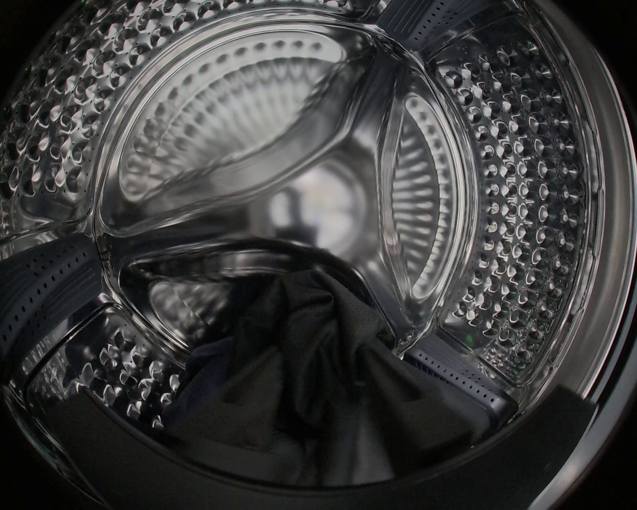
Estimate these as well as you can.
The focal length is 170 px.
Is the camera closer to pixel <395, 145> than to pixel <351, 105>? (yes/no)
no
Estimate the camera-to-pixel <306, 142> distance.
Roughly 12.1 centimetres.
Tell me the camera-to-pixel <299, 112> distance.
11.6 centimetres or so.
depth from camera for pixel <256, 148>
Somewhere near 11.8 centimetres.
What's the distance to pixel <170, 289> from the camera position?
Roughly 14.4 centimetres.
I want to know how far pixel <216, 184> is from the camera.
It's roughly 11.8 centimetres from the lens.
